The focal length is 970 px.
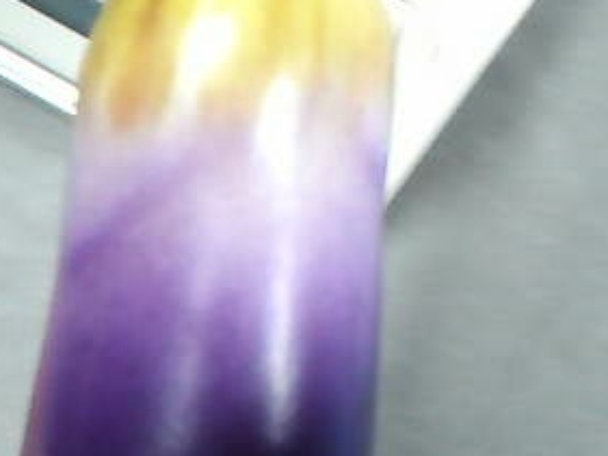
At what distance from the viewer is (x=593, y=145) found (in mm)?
537

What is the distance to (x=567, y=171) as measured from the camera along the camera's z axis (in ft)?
1.724

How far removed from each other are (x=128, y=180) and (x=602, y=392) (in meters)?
0.419

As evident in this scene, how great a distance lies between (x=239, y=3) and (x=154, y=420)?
0.132 feet

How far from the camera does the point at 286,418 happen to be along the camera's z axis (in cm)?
8.9

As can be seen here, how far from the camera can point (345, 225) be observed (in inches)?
3.78

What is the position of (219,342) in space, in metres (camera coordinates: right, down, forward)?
(-0.008, 0.010, 0.088)

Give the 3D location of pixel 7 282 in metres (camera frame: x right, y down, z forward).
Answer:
(-0.129, 0.023, 0.416)

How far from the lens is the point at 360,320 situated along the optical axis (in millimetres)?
97

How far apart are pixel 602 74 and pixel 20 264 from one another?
32.8 cm

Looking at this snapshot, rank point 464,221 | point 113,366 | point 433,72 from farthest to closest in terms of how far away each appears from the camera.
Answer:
point 464,221 → point 433,72 → point 113,366

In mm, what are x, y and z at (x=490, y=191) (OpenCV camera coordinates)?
(91, -17, 507)

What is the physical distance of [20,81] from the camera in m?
0.434

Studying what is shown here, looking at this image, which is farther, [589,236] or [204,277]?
[589,236]

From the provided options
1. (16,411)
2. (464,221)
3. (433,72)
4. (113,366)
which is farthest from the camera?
(464,221)

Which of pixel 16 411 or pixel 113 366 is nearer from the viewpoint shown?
pixel 113 366

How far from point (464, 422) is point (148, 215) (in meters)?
0.377

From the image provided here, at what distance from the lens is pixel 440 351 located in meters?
0.460

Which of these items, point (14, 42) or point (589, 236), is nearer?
point (14, 42)

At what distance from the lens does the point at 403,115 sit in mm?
348

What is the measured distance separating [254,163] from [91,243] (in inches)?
0.69

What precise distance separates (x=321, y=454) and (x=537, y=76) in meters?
0.482

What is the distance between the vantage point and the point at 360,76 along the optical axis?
0.100 m
